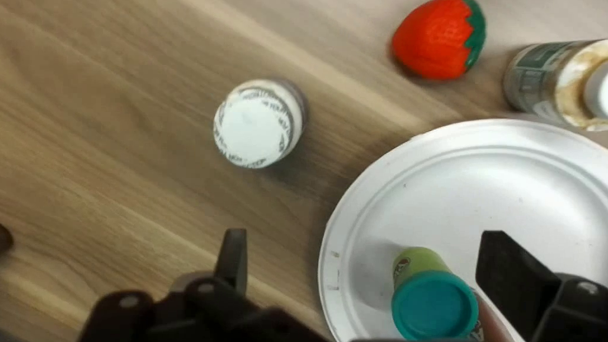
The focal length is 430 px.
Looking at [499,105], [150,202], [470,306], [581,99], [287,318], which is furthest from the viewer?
[150,202]

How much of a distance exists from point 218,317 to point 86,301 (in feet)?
1.00

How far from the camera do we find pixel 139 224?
32.7 cm

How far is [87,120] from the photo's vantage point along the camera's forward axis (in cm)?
30.9

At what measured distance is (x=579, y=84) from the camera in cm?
20.3

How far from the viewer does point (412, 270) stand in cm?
27.6

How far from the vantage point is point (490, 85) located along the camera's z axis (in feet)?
0.92

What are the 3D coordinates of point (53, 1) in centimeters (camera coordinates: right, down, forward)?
(-17.0, -11.5, 28.9)

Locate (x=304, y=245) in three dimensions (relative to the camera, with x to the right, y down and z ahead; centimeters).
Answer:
(0.0, 5.5, 32.0)

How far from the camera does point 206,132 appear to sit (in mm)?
304

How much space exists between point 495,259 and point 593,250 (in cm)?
19.4

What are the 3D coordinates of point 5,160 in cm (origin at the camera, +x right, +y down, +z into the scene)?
(-23.0, -0.8, 32.2)

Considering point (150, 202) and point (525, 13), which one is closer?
point (525, 13)

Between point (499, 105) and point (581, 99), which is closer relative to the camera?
point (581, 99)

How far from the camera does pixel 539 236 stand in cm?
30.0

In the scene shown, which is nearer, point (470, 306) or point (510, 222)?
point (470, 306)

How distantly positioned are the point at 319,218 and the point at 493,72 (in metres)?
0.15

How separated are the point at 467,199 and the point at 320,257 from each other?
107 mm

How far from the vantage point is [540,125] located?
264mm

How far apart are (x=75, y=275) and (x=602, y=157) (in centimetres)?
38.2

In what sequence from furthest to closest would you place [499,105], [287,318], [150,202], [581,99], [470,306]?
[150,202]
[499,105]
[470,306]
[581,99]
[287,318]

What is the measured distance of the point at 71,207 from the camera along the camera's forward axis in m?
0.33

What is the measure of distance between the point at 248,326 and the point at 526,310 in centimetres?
8.9
